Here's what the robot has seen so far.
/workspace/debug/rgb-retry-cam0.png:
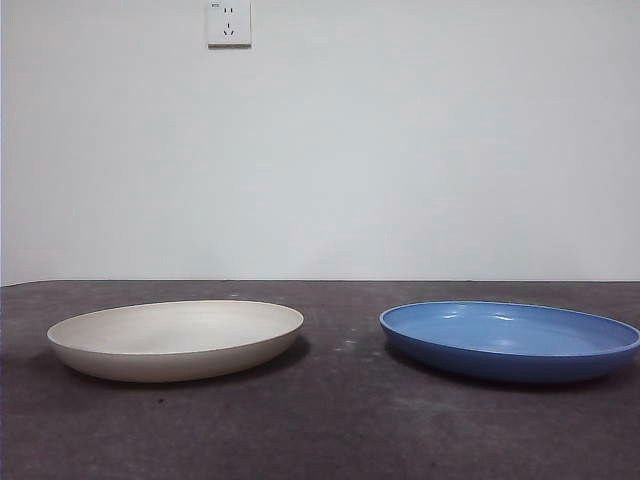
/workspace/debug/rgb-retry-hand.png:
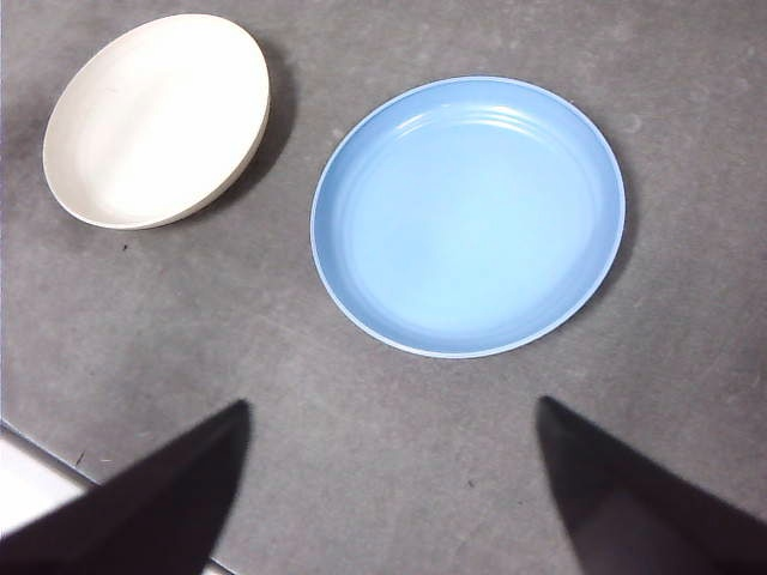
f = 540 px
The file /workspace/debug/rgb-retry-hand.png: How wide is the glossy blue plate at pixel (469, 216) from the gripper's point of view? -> roughly 19.9 centimetres
